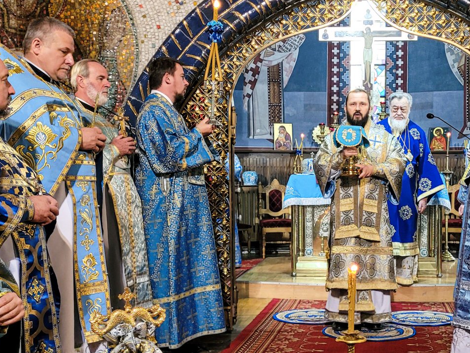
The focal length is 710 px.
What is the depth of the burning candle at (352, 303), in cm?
294.7
